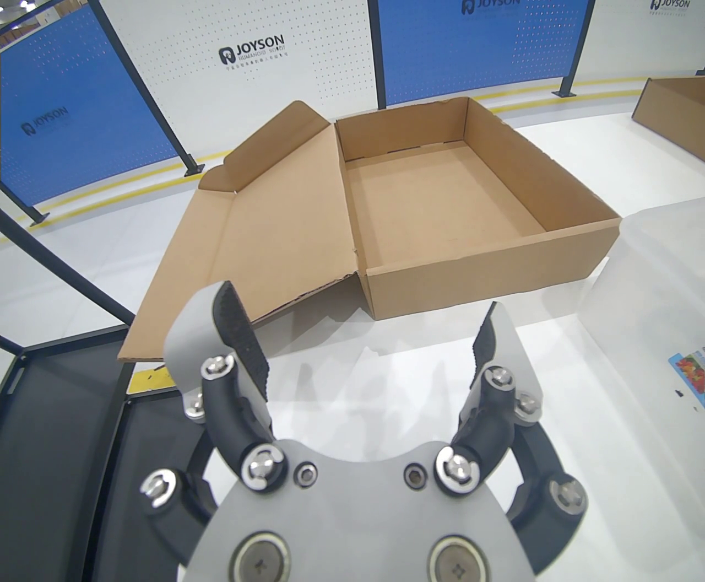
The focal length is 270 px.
Q: Find the depth of pixel [311, 210].
A: 28.0 cm.
Q: For pixel [407, 241] and pixel [413, 161], whose distance to the camera is larger?
A: Pixel [413, 161].
Q: So is pixel [359, 93] further from the camera than 90 cm, would you say? Answer yes or no.
A: Yes.
Q: What's the camera's distance to pixel [397, 418]?
A: 19.4 cm.
Q: How far into the scene is pixel [117, 328], counting from the camera?
A: 55.0 cm.
Q: distance camera pixel [437, 359]
A: 21.7 cm.
Q: Estimate, in the real 3D scene, the distance from pixel [413, 161] to pixel [397, 418].
A: 36.9 cm.
